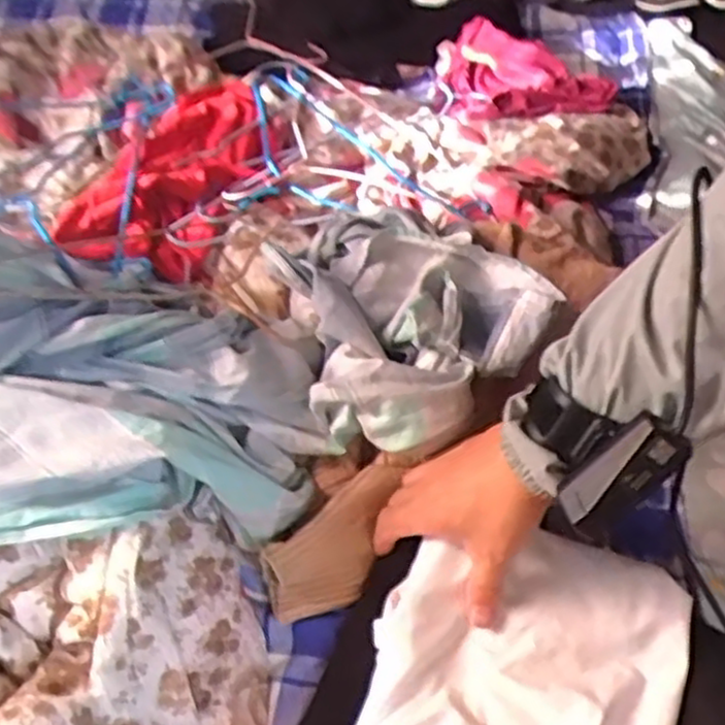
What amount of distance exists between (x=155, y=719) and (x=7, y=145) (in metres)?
0.61

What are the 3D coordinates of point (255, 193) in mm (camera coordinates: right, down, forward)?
(-108, -171, 790)

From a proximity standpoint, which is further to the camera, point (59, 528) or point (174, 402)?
point (174, 402)

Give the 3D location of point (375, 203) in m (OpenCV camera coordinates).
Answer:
(0.014, -0.171, 0.837)

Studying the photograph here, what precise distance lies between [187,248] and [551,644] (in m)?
0.47

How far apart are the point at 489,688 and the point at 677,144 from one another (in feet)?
2.31

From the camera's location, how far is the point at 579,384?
1.405 ft

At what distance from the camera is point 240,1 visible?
1.18 m

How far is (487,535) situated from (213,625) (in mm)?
204

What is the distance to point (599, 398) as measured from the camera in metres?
0.42

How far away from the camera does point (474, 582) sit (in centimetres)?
50.6

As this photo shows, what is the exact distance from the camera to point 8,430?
51.0cm

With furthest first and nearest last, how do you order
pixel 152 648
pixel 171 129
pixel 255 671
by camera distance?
pixel 171 129
pixel 255 671
pixel 152 648

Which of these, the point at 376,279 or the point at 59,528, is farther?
the point at 376,279

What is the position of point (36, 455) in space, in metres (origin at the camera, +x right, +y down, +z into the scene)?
(-0.207, 0.059, 0.497)

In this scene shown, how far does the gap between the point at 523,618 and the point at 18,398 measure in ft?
1.20

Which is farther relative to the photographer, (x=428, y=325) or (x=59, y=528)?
(x=428, y=325)

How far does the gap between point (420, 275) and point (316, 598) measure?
0.830ft

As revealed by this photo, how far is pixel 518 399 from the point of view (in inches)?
18.33

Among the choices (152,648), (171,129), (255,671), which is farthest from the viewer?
(171,129)

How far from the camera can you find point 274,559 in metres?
0.54

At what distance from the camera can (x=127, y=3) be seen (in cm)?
108.8

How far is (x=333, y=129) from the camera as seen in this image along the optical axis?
88.6 centimetres
